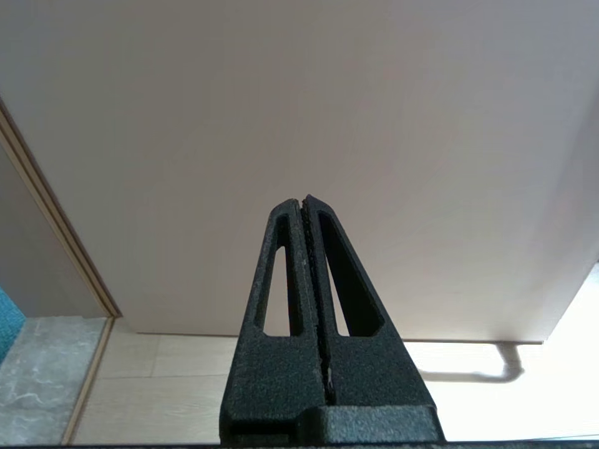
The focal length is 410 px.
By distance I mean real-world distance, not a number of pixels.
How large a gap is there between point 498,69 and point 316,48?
0.232m

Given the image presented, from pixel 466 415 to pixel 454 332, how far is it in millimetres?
165

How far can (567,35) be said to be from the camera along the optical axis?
0.508 meters

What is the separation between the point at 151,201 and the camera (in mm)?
687

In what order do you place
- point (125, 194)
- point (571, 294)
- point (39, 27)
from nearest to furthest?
point (39, 27) → point (125, 194) → point (571, 294)

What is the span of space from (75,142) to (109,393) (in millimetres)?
554

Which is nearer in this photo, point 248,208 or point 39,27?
point 39,27

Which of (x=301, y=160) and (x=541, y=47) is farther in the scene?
(x=301, y=160)

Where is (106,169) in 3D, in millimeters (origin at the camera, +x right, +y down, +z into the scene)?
(-324, -91, 647)

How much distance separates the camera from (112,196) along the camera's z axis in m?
0.682

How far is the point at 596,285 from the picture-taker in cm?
101.8

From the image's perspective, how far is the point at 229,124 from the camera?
58.9cm

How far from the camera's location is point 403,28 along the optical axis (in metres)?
0.504

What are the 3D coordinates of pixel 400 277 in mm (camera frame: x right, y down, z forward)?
(188, 102, 791)

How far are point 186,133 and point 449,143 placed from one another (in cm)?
38.6

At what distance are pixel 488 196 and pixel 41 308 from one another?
3.348 ft

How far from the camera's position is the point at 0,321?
39.34 inches

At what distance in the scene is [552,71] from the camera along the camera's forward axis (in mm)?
536

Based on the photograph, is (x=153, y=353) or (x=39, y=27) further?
(x=153, y=353)

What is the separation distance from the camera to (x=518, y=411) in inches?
32.12

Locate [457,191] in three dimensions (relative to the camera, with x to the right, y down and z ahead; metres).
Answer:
(0.242, -0.052, 0.656)

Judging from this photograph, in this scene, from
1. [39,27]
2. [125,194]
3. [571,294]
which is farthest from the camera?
[571,294]

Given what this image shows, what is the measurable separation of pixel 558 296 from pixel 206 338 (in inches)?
28.94
